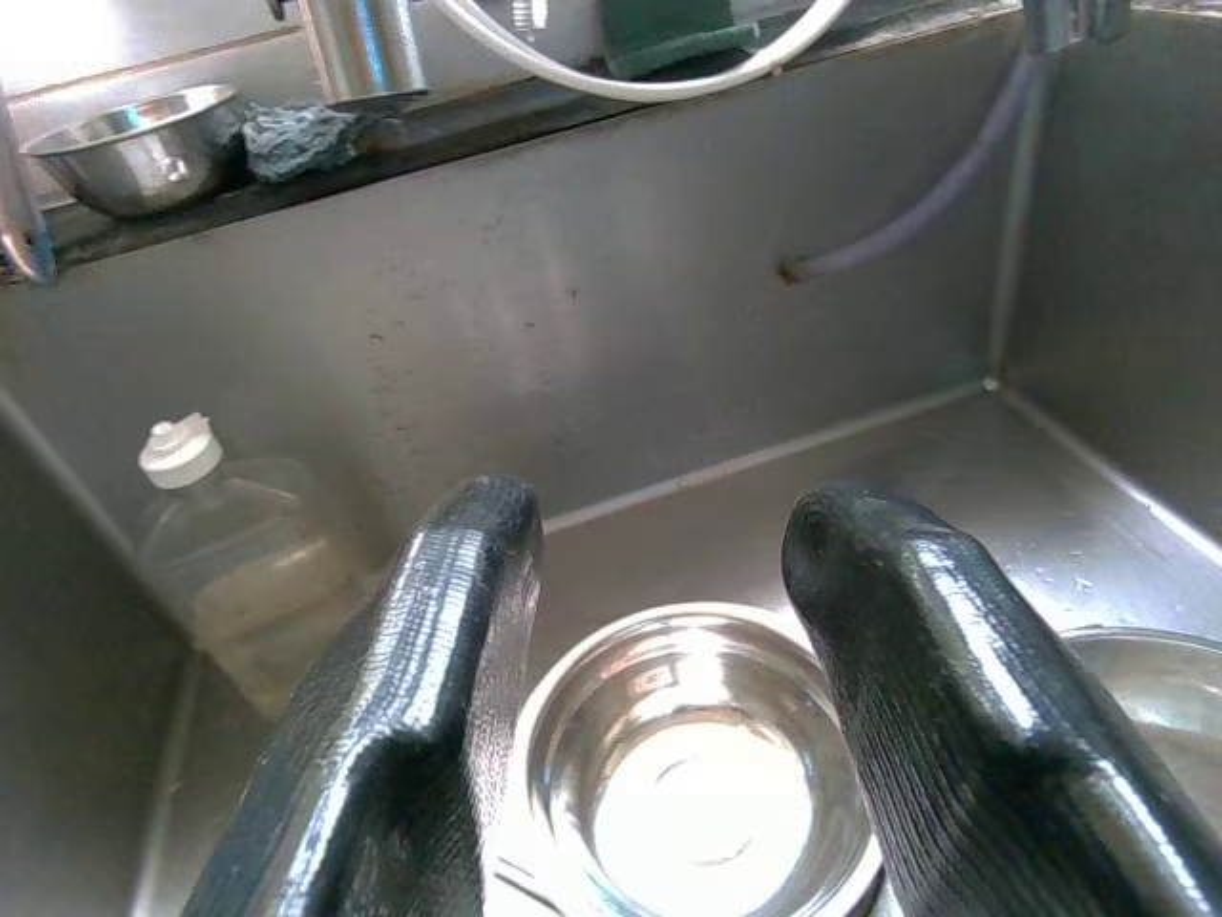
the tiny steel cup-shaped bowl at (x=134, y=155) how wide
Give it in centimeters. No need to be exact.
7 cm
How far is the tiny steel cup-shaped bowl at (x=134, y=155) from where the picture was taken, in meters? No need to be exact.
0.29 m
